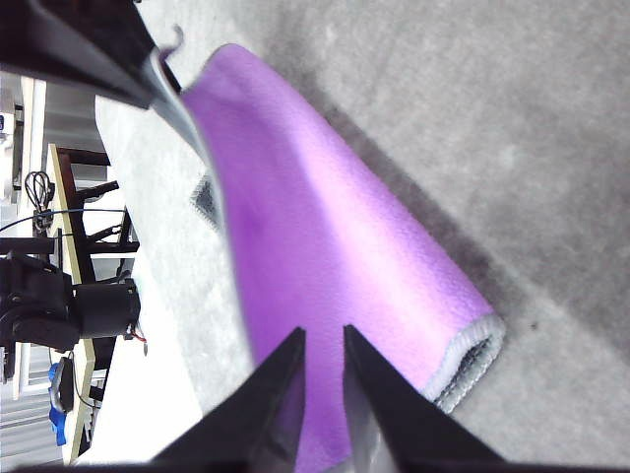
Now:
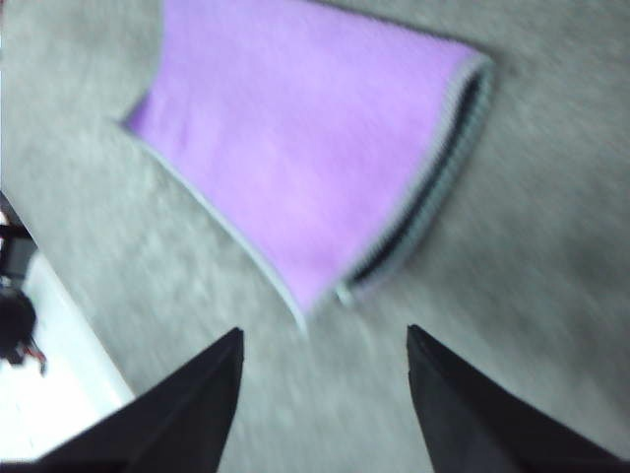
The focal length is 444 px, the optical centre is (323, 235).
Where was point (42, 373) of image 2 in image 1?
[145, 353]
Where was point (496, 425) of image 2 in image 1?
on the gripper
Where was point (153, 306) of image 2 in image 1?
[215, 353]
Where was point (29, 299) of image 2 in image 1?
[135, 286]
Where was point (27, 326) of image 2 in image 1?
[133, 312]
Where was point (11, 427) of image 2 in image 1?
[127, 381]
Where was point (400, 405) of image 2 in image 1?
out of view
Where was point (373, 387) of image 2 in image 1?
out of view
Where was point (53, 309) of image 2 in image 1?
[151, 306]
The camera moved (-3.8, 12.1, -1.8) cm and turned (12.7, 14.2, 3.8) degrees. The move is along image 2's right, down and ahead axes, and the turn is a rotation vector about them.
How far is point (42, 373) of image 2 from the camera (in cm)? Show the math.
Same point in image 1: (145, 353)
Lens distortion: small
Without the rotation = (145, 353) rotated by (-12.7, -14.2, -3.8) degrees = (-14, 516)
Parallax in y = 516 - 373 = 143 px
Pixels from centre = 516 - 235 = 281 px
Depth = (focal length * move down - pixels from centre * move ahead) / parallax = (444 * 12.1 - 281 * (-1.8)) / 143 = (5372.4 - (-505.8)) / 143 = 5878.2 / 143 = 41.1 cm
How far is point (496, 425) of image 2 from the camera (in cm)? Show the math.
Same point in image 1: it moves with the camera, so can't triangulate
Estimated depth ~ 7.6 cm
